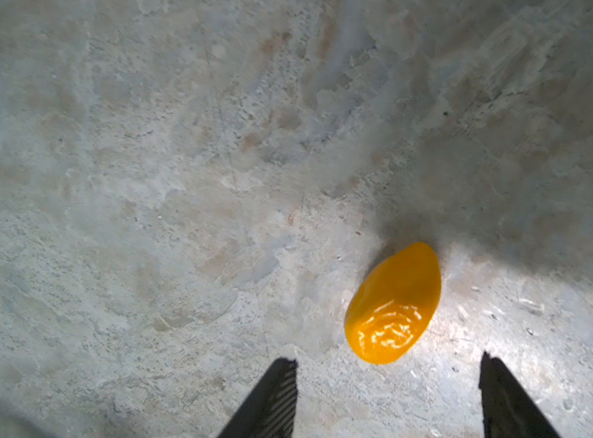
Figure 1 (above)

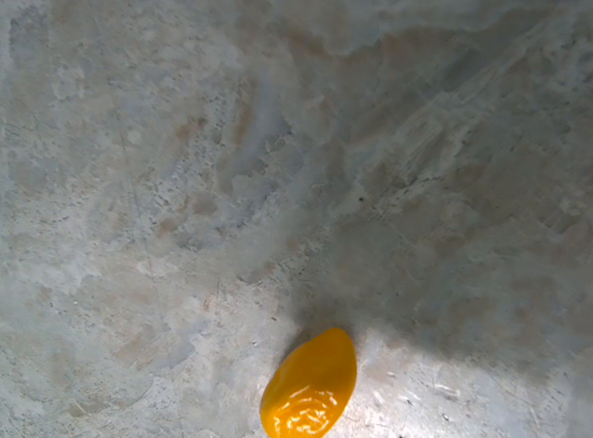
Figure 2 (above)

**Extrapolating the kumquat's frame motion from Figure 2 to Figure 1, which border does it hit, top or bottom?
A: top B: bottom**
A: top

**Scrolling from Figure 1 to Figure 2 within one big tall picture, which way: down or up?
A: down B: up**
B: up

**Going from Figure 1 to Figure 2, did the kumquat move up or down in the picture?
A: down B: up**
A: down

